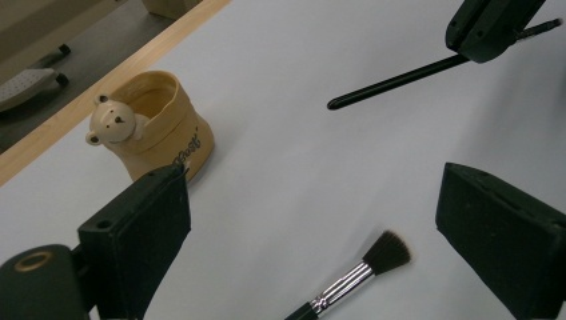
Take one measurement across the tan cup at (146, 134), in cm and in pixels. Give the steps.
True span ≈ 6.9 cm
Endpoints: (117, 155), (191, 105)
Span in pixels = √((191 − 117)² + (155 − 105)²) = 89 px
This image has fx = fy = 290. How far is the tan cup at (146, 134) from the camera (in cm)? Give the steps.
Distance = focal length × true span ÷ span in pixels = 290 × 6.9 ÷ 89 = 22.5 cm
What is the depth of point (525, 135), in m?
0.230
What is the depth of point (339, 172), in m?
0.245
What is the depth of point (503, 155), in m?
0.224
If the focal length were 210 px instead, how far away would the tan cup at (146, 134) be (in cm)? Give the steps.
Distance = focal length × true span ÷ span in pixels = 210 × 6.9 ÷ 89 = 16.3 cm
